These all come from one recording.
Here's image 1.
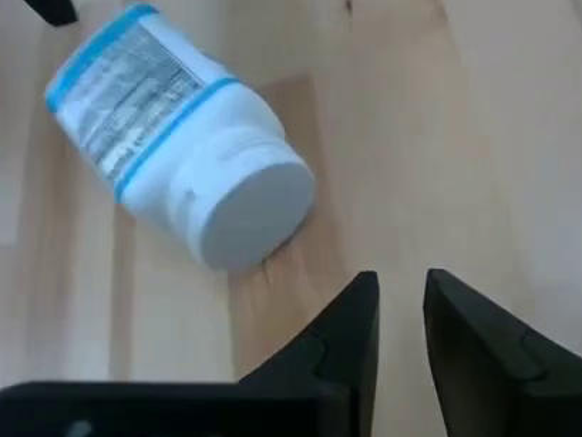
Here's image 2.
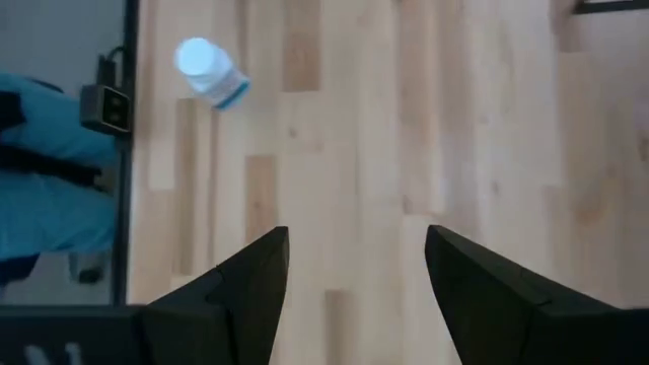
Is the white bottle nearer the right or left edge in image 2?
left
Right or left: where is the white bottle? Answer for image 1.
left
